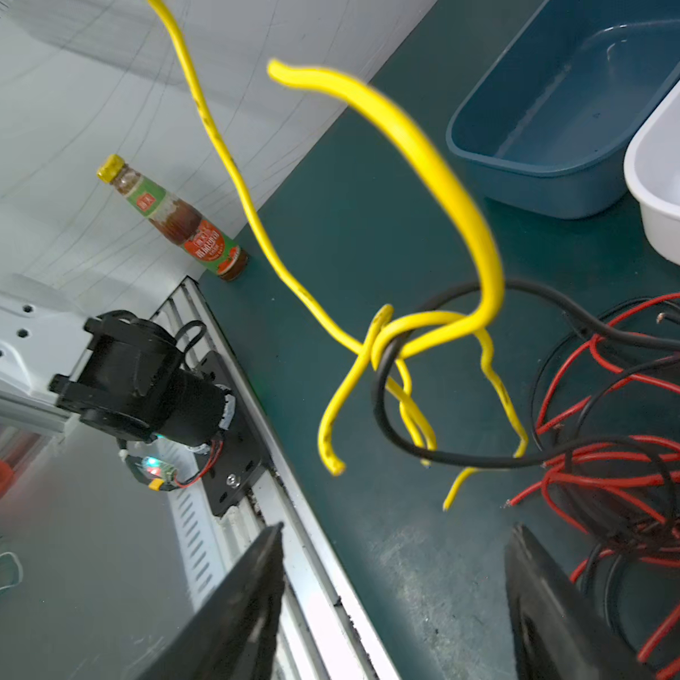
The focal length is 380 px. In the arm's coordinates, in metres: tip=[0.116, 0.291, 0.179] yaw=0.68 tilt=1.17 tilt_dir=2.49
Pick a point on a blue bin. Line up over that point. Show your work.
Blue bin: pixel (542, 128)
Going straight down, the gripper lands at: (538, 590)
Gap right in the picture ≈ 0.090 m
Gap up in the picture ≈ 0.357 m
Picture right, in the arm's axes = (cos(yaw), sin(yaw)) = (cos(0.68), sin(0.68)) = (0.778, 0.629)
Picture up, in the arm's axes = (-sin(yaw), cos(yaw)) = (-0.629, 0.778)
Move = gap right * picture right + gap up * picture up = 0.090 * (0.778, 0.629) + 0.357 * (-0.629, 0.778) = (-0.155, 0.334) m
Goal = tip + move = (0.116, 0.291) + (-0.155, 0.334) = (-0.039, 0.625) m
Length of the move = sqrt((-0.155)^2 + 0.334^2) = 0.368 m
Lined up already (within 0.02 m)? 0.368 >= 0.02, so no
